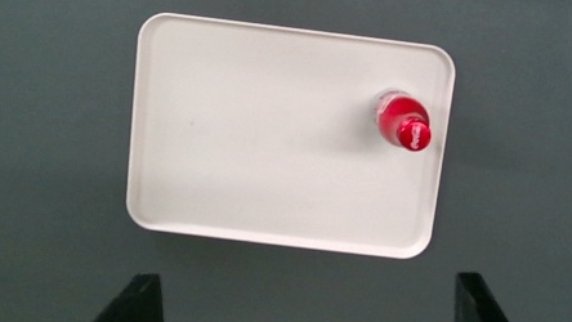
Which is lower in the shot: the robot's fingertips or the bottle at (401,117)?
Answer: the robot's fingertips
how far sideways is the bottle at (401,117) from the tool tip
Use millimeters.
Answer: 67 millimeters right
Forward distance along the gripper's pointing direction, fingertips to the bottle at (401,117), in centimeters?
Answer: 29 centimeters
